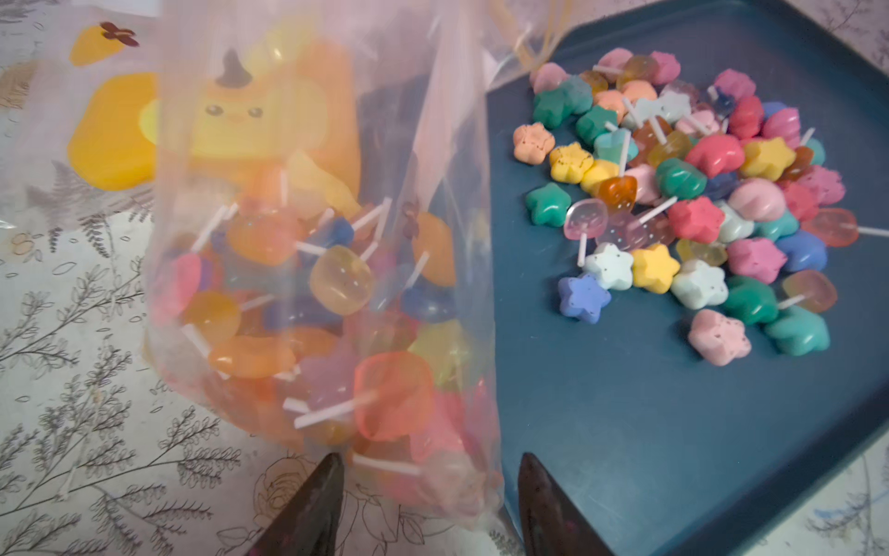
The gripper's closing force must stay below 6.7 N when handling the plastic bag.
Prompt: Tell me whether the jaws would still fall short of the tray at (626, 434) once pushed 3 in along their axis. (yes/no)
Response: No.

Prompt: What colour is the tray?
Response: Dark teal-blue

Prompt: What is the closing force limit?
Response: The closing force must stay below 6.7 N.

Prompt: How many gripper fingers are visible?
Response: Two fingers

Prompt: Identify whether the tray at (626, 434) is left or right of the gripper in the image. Tell me briefly.
Response: Measured against the claw, the tray at (626, 434) lies right.

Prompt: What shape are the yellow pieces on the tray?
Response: Mostly rounded stars

